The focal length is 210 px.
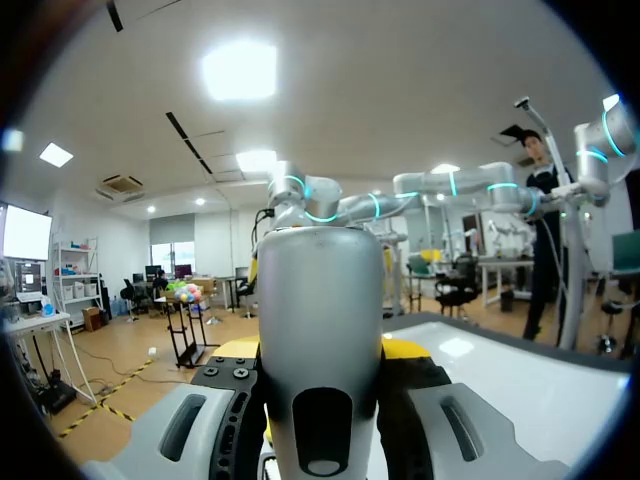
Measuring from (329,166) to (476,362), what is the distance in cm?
363.2

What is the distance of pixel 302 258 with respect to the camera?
70mm

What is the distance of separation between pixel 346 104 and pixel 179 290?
2.568 meters

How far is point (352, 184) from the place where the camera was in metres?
4.305

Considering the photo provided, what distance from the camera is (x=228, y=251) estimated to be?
14.484 ft

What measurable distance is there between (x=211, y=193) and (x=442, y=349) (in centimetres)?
452.2

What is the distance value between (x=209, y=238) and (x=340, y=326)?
5.038 meters

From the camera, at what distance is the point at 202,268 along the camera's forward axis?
13.841 ft

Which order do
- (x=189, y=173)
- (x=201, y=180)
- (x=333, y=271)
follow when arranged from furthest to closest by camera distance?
(x=201, y=180), (x=189, y=173), (x=333, y=271)

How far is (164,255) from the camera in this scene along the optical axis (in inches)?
161.08

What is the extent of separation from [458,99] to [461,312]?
9.234ft

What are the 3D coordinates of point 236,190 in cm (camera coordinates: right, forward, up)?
(-176.9, 387.5, 113.8)

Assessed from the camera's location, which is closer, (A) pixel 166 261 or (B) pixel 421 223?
(A) pixel 166 261

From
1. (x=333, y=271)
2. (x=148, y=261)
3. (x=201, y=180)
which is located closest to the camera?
(x=333, y=271)

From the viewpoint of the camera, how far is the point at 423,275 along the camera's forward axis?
2282 millimetres

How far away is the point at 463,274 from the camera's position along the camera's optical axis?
229.7cm

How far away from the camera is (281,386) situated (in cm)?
6.7

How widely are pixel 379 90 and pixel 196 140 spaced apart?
2242mm

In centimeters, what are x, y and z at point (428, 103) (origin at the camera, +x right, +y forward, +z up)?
(118.2, 179.7, 164.7)

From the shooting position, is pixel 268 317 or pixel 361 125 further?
pixel 361 125

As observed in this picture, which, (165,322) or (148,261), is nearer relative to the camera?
(165,322)

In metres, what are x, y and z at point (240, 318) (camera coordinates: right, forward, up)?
(-1.629, 3.702, -1.372)

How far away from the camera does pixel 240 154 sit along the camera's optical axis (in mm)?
2700
